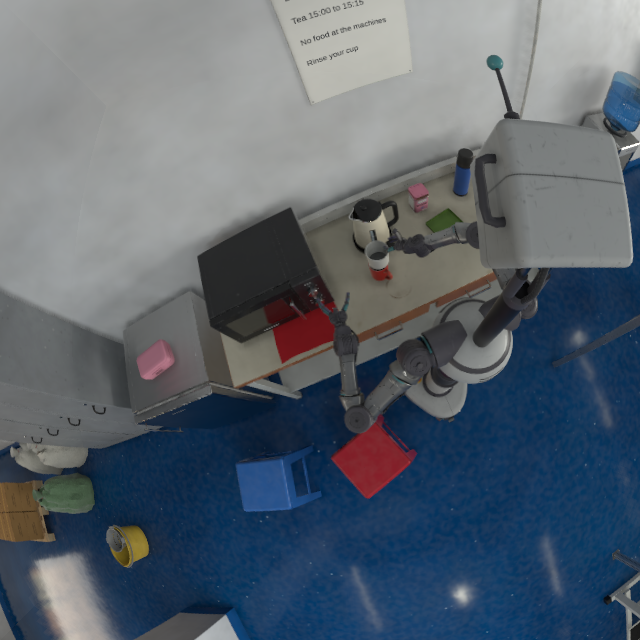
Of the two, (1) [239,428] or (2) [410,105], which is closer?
(2) [410,105]

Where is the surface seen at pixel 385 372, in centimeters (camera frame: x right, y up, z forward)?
(43.3, -34.7, 204.0)

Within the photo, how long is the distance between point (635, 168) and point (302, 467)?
14.500ft

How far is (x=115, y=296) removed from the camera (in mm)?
1435

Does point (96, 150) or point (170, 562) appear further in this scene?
point (170, 562)

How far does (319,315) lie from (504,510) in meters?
1.729

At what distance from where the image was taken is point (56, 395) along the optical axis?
3.797ft

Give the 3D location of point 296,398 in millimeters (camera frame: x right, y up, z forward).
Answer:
(-159, -532, 2097)

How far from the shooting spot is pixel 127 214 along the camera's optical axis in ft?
3.458

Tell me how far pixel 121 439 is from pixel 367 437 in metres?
2.192

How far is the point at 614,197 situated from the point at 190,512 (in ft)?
9.207

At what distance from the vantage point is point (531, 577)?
128.6 cm

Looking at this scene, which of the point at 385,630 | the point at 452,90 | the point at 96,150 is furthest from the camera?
the point at 385,630

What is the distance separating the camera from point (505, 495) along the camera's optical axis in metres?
1.567

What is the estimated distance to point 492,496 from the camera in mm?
1590

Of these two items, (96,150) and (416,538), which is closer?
(96,150)

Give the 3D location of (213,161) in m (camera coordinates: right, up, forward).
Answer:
(-0.393, 0.584, 1.021)

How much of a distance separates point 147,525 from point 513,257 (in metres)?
3.100

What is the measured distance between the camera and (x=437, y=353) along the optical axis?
786 millimetres

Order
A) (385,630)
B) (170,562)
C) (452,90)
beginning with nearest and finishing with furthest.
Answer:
(452,90) → (385,630) → (170,562)

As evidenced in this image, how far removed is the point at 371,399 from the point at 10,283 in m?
1.674

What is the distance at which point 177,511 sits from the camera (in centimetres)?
206.0

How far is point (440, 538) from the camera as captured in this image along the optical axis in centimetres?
158.7
